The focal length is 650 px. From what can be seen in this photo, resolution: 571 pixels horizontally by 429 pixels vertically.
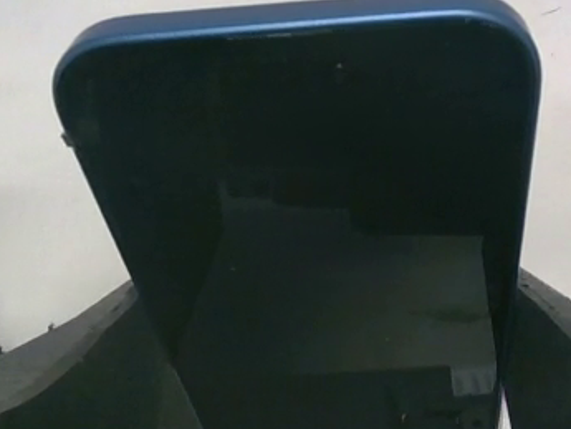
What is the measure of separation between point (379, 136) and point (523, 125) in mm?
22

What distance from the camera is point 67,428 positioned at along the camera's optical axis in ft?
0.30

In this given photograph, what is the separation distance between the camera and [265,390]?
5.58 inches

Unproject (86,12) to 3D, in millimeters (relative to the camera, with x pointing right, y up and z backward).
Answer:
(-143, 146, -478)

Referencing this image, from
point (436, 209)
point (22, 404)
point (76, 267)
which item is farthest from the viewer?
point (76, 267)

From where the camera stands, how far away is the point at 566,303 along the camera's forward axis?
0.364 feet

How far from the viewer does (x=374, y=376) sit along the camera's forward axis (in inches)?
5.35

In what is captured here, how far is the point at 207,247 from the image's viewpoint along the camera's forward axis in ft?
0.38

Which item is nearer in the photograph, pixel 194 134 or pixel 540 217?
pixel 194 134

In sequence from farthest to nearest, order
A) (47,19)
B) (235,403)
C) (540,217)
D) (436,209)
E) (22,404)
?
(47,19) → (540,217) → (235,403) → (436,209) → (22,404)

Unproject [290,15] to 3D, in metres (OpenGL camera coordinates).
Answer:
(0.001, 0.028, -0.089)

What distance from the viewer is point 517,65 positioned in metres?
0.09

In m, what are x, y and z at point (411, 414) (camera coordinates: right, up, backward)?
(0.028, -0.045, -0.144)

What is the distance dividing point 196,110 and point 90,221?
0.31 m

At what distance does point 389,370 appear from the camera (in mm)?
134

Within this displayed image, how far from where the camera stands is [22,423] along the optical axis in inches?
3.16

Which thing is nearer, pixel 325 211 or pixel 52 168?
pixel 325 211

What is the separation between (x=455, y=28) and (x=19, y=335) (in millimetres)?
338

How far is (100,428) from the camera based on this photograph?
0.10m

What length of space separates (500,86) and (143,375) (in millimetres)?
82

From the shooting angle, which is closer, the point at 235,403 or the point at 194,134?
the point at 194,134

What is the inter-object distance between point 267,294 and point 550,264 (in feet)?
0.80
